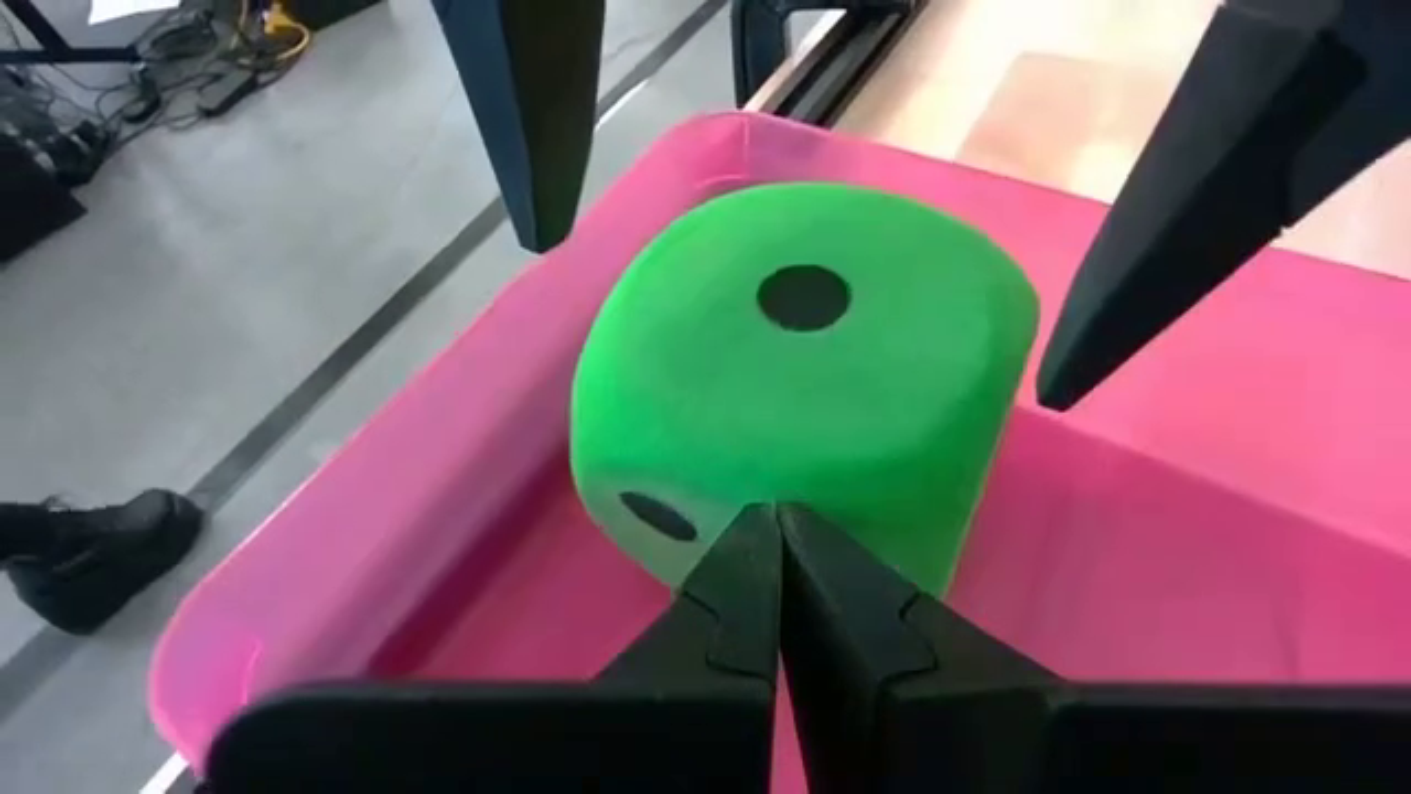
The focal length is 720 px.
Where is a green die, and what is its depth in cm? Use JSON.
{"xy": [801, 365], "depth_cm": 12.3}
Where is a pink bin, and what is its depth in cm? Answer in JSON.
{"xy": [1187, 552], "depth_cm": 17.5}
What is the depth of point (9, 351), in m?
1.699
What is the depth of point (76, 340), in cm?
168.7
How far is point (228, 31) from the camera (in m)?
2.531
